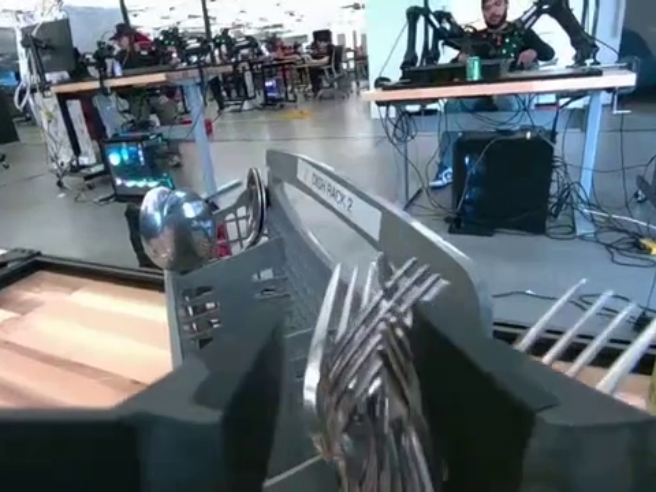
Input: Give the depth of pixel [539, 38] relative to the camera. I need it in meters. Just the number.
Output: 2.388
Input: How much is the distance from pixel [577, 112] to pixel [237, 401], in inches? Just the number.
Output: 105.4
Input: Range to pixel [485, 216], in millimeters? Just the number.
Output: 2373
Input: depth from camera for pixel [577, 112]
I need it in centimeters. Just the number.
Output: 230.2
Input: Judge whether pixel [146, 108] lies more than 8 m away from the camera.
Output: No.
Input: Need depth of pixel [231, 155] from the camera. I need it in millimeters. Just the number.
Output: 4115
